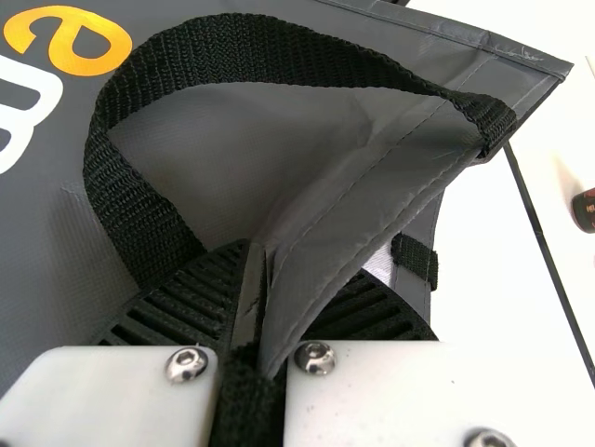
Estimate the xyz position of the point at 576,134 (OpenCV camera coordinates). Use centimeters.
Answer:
(44.7, -13.3, 57.4)

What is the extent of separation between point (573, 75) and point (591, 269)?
1.129ft

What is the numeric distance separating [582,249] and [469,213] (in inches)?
8.13

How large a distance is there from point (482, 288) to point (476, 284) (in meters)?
0.010

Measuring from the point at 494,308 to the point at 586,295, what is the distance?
0.173m

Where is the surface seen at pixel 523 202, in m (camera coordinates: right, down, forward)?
(0.304, -0.020, 0.483)

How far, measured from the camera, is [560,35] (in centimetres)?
63.8

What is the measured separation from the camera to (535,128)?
539mm

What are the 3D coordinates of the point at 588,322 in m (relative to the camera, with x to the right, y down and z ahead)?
(0.380, 0.137, 0.468)

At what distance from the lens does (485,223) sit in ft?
1.461

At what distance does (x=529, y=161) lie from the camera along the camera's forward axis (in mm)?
512

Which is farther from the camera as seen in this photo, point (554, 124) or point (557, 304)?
point (554, 124)

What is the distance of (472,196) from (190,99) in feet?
1.209

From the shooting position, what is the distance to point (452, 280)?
403 mm

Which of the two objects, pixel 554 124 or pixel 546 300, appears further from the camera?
pixel 554 124

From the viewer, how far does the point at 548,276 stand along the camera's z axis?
0.463 m

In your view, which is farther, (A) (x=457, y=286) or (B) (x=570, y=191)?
(B) (x=570, y=191)

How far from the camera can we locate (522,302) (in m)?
0.434

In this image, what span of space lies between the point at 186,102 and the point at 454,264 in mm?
334

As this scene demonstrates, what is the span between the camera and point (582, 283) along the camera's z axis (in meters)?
0.484

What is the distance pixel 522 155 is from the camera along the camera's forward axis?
0.510 meters
